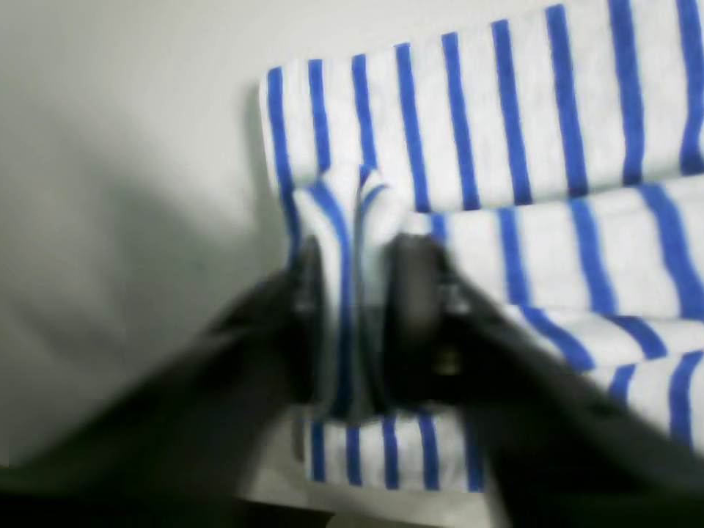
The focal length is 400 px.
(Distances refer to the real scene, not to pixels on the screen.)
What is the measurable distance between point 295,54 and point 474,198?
0.322 feet

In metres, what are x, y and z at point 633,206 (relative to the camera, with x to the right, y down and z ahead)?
(0.102, -0.021, 0.139)

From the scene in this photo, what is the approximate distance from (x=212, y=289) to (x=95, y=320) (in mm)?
97

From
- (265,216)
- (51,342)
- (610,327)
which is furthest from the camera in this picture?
(51,342)

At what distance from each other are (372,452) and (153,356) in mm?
143

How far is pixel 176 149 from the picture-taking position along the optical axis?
20.6 centimetres

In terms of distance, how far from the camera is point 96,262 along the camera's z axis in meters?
0.242

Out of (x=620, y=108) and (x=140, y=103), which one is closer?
(x=620, y=108)

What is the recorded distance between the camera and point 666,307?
14.0 centimetres

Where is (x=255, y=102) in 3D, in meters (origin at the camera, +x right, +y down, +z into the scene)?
(-0.043, -0.073, 0.183)

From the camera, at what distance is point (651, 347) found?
137 millimetres

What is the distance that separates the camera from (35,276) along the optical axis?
0.874 ft

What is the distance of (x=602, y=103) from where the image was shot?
140 millimetres

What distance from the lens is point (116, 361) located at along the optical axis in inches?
9.73

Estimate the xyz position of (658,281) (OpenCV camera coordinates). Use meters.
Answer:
(0.111, 0.006, 0.139)

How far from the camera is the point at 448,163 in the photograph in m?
0.157

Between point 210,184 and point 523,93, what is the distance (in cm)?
14.6

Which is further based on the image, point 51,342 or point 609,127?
point 51,342

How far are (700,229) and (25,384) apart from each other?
0.391 m

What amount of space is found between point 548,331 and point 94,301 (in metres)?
0.251

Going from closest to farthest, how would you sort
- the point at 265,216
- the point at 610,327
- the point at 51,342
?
the point at 610,327 < the point at 265,216 < the point at 51,342

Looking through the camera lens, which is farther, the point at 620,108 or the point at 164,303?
the point at 164,303

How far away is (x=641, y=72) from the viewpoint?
13.4 centimetres
